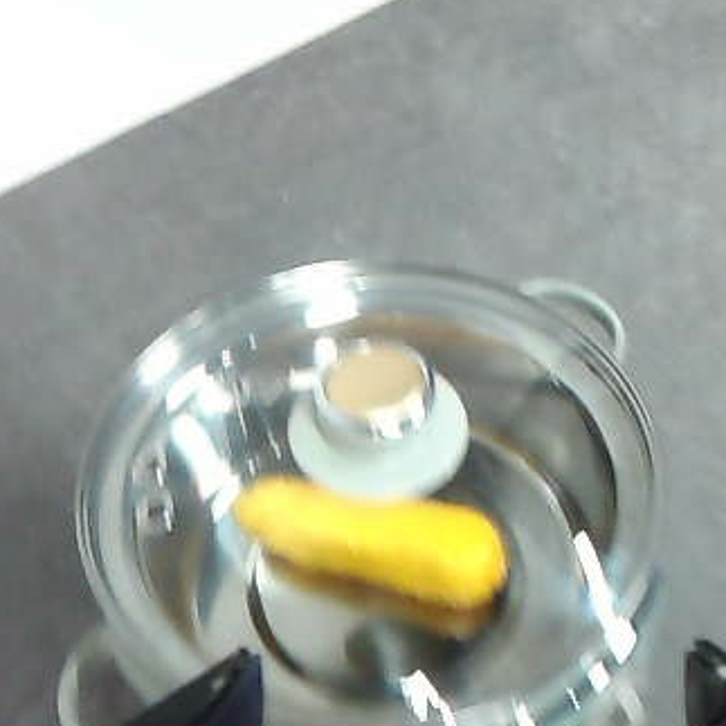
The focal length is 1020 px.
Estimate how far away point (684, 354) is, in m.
0.648
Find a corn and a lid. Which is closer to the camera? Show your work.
Corn: pixel (434, 551), depth ≈ 48.1 cm
Lid: pixel (345, 376), depth ≈ 38.9 cm
Compare the depths: 38.9 < 48.1
Closer: lid
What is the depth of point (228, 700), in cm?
11.5
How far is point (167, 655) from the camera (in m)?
0.380
